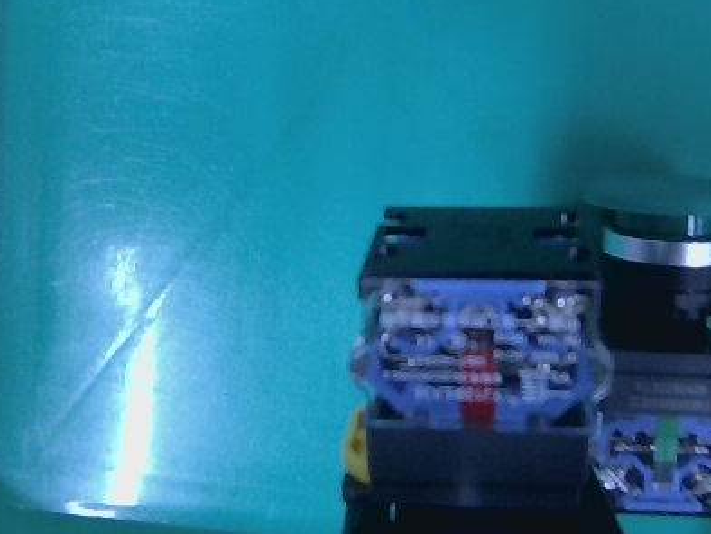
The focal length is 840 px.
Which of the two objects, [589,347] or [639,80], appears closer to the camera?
[589,347]

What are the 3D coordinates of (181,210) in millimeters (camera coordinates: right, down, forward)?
(-46, -15, 228)

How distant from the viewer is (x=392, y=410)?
12.8cm

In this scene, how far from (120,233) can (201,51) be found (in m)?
0.054

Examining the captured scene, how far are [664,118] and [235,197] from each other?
0.114 m

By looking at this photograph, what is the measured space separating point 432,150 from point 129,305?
0.303 ft

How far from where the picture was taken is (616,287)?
193 millimetres

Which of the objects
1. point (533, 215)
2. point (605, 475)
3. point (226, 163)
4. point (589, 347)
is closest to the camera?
point (589, 347)

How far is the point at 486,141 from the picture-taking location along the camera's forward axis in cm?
21.5

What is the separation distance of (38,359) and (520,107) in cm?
14.7

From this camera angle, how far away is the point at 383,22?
0.214 meters

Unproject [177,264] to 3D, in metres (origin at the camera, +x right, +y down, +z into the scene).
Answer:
(-0.048, -0.001, 0.230)

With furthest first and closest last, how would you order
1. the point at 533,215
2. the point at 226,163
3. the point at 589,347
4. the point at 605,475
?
1. the point at 226,163
2. the point at 605,475
3. the point at 533,215
4. the point at 589,347

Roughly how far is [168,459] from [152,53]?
0.361 feet

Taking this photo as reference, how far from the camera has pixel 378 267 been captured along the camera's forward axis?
5.03 inches

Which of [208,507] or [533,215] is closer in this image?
[533,215]

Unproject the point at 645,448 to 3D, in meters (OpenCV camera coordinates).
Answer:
(0.067, 0.042, 0.193)

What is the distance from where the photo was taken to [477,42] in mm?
212

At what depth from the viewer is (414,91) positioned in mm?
216

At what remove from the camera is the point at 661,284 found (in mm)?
187

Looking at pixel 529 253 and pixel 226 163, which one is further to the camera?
pixel 226 163

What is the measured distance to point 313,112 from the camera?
22.0cm

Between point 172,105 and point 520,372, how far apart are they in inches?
5.41
